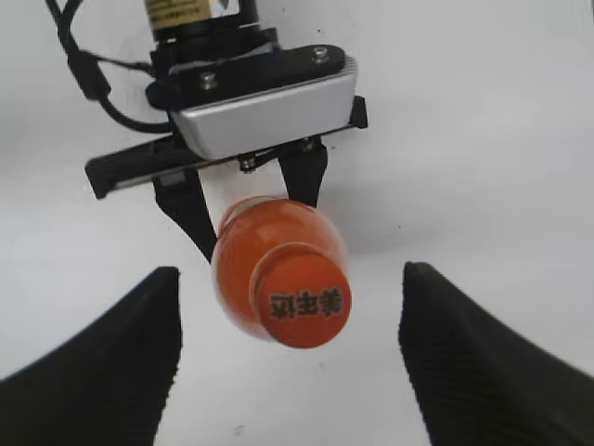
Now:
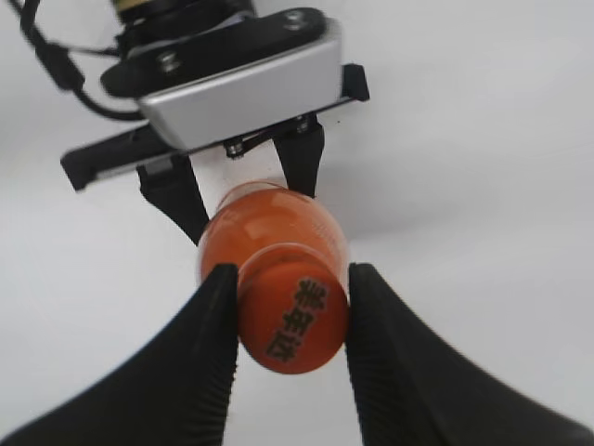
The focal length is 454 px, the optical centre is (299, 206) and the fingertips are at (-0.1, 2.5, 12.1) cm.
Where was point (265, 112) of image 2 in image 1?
[286, 130]
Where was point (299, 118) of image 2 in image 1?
[305, 139]
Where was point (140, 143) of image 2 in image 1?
[161, 155]
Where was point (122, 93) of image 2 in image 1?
[162, 105]
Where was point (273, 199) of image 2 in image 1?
[281, 208]
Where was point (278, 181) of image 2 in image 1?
[281, 196]
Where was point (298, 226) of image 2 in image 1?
[305, 230]
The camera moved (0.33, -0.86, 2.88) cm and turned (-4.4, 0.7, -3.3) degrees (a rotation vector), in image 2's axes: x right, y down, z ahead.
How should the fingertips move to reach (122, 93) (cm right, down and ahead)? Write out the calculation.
In image 1: (162, 105)
Lens distortion: small
Corrected for the turn = (162, 105) rotated by (4.4, -0.7, 3.3) degrees = (160, 59)
Shift in x = 160 - 122 = 38 px
Pixels from centre = 160 - 299 = -139 px
Depth = (focal length · move right - pixels from centre · move ahead) / shift = (454 · 0.33 - (-139) · 2.88) / 38 = (149.82 - (-400.32)) / 38 = 550.14 / 38 = 14.5 cm
Right of the camera = (x - centre x) · depth / focal length = (122 - 299) · 14.5 / 454 = -5.7 cm
Down from the camera = (y - centre y) · depth / focal length = (93 - 206) · 14.5 / 454 = -3.6 cm
Offset = (right, down, depth) - fingertips = (-5.7, -3.6, 14.5) - (-0.1, 2.5, 12.1) = (-5.6, -6.1, 2.4) cm
If I closed now, would that point be between the fingertips? no
